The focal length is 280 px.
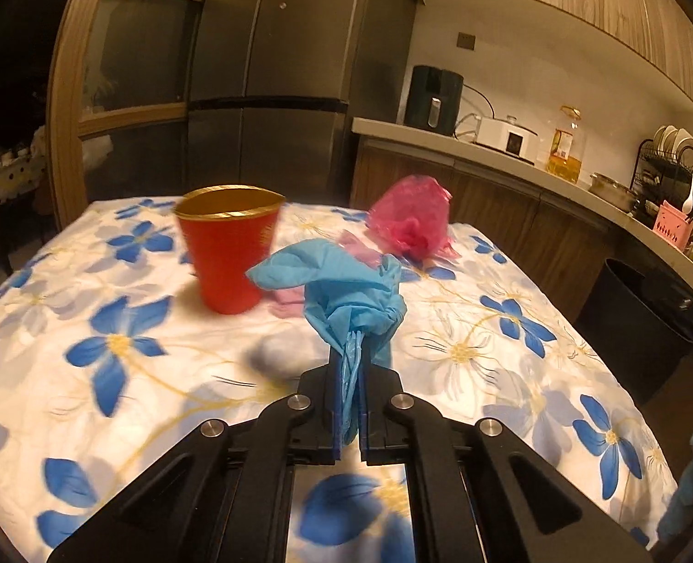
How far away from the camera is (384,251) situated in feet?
1.09

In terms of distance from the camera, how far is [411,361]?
7.61 inches

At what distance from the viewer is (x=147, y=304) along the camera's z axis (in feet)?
0.62

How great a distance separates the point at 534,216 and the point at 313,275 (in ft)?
2.88

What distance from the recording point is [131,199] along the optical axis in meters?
0.39

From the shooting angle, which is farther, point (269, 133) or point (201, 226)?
point (269, 133)

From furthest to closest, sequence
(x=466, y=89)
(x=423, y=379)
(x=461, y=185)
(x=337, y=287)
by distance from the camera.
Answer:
(x=466, y=89) → (x=461, y=185) → (x=423, y=379) → (x=337, y=287)

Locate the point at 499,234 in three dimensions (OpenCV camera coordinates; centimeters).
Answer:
(48.8, -15.0, 80.6)

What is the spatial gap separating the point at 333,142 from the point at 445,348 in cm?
72.9

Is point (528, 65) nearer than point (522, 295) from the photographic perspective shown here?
No

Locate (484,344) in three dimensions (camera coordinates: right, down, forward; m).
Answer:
(0.116, 0.053, 0.215)

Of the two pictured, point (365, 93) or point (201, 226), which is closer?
point (201, 226)

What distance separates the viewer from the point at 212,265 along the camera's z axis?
177mm

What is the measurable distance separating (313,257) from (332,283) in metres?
0.02

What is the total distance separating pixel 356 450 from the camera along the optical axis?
0.437ft

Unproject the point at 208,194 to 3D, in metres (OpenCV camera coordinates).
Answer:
(-0.106, -0.066, 0.192)

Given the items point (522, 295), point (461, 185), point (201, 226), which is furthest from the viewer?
point (461, 185)

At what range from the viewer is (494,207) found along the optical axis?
0.78 metres

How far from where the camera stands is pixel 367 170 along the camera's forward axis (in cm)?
89.0

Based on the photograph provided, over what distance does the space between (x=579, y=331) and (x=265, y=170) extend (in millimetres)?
955

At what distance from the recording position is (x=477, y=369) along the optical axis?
192 mm

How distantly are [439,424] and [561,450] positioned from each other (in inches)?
6.74

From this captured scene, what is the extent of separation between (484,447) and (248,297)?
18.8 cm
